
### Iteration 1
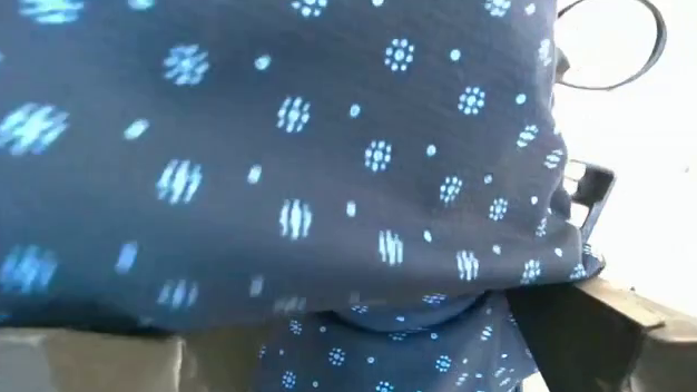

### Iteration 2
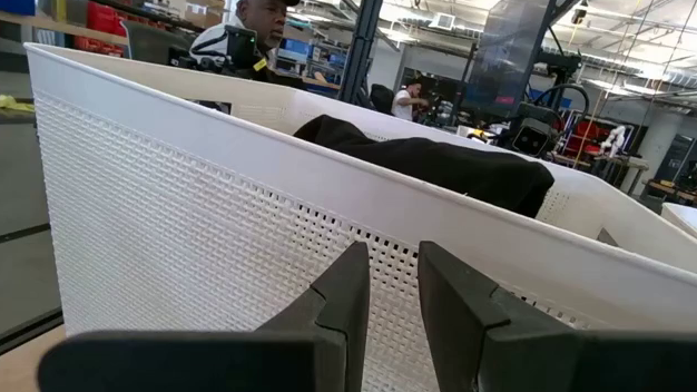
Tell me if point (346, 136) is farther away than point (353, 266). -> Yes
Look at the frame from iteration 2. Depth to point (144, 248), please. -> 193 millimetres
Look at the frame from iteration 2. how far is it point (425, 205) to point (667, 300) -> 75 millimetres
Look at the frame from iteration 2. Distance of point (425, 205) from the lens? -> 125 millimetres
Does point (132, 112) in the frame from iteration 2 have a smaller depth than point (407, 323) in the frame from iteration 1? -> No
